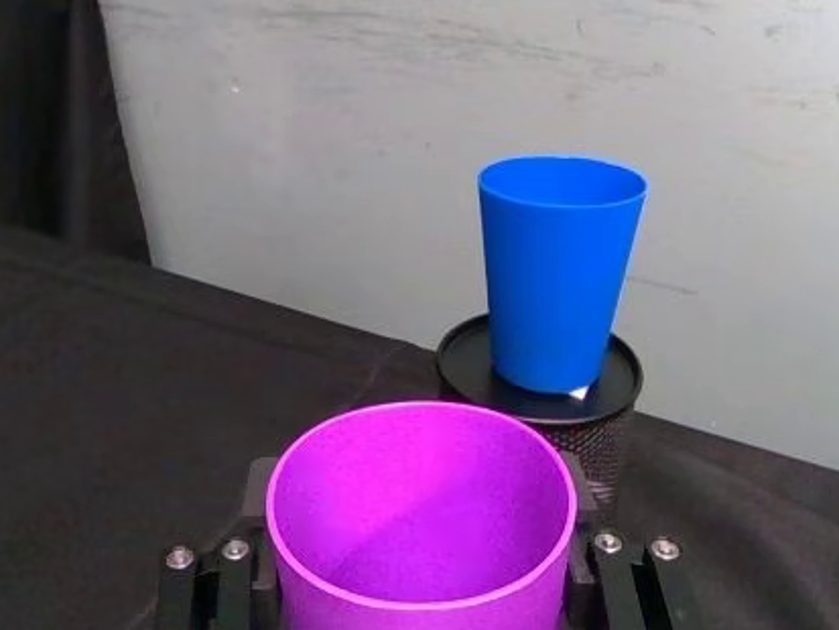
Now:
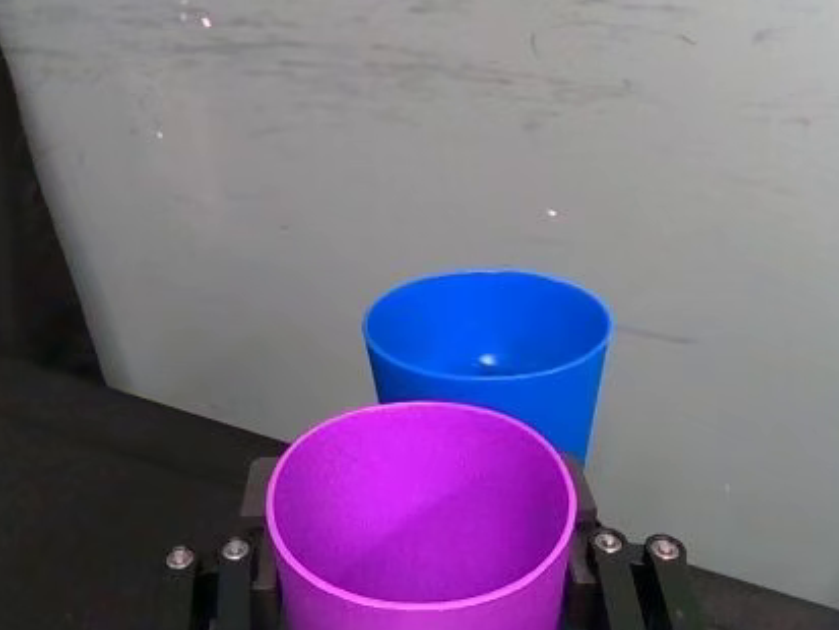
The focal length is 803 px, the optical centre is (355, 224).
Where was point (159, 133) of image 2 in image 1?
[235, 87]
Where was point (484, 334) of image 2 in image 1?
[554, 199]
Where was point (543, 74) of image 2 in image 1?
[585, 53]
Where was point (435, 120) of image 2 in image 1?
[488, 89]
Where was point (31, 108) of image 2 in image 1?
[117, 59]
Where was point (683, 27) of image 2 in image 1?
[707, 20]
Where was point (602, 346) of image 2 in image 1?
[640, 194]
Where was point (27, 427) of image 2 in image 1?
[142, 306]
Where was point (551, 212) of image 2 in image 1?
hidden
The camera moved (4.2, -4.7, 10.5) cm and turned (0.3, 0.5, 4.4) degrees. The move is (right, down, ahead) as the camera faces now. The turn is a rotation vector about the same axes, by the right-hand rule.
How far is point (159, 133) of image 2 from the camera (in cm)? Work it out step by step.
In image 1: (235, 87)
Lens distortion: small
With the camera's turn undone = (235, 87) rotated by (-0.3, -0.5, -4.4) degrees = (218, 101)
Disparity in x = 218 − 159 = 59 px
Pixels from centre = 218 − 355 = -137 px
Depth = (focal length × move right − pixels from centre × move ahead) / disparity = (803 × 4.2 − (-137) × 10.5) / 59 = (3372.6 − (-1438.5)) / 59 = 4811.1 / 59 = 81.5 cm
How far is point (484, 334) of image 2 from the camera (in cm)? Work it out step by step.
In image 1: (554, 199)
Lens distortion: small
With the camera's turn undone = (554, 199) rotated by (-0.3, -0.5, -4.4) degrees = (544, 188)
Disparity in y = 188 − 334 = -146 px
Pixels from centre = 188 − 224 = -36 px
Depth = (focal length × move down − pixels from centre × move ahead) / disparity = (803 × (-4.7) − (-36) × 10.5) / (-146) = (-3774.1 − (-378)) / (-146) = -3396.1 / (-146) = 23.3 cm
